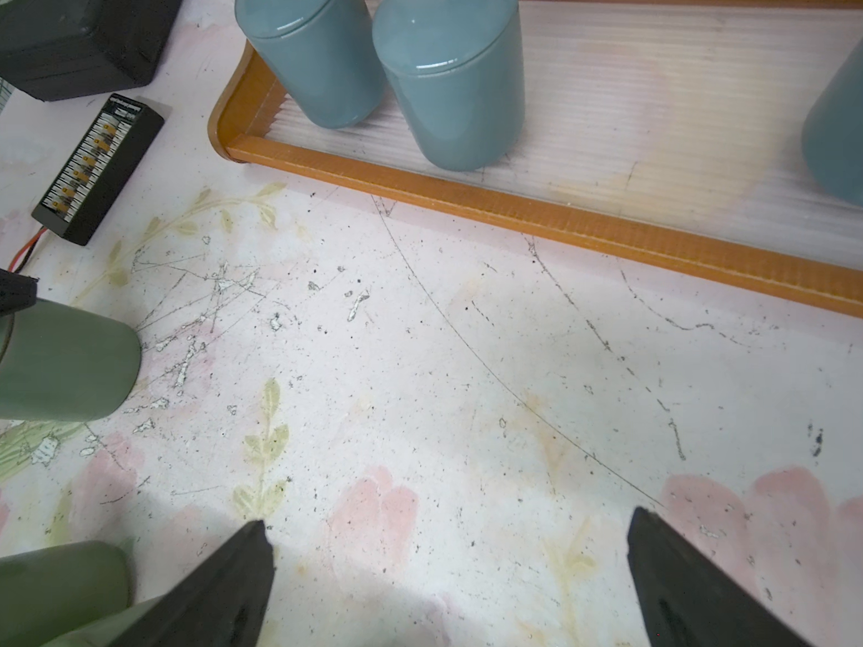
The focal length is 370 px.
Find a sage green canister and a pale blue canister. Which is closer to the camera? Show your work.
Sage green canister: pixel (50, 362), depth ≈ 24.9 cm
Pale blue canister: pixel (450, 45), depth ≈ 17.1 cm
Compare the depths: 17.1 < 24.9
Closer: pale blue canister
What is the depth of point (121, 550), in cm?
26.1
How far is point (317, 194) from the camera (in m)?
0.300
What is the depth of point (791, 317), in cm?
19.1
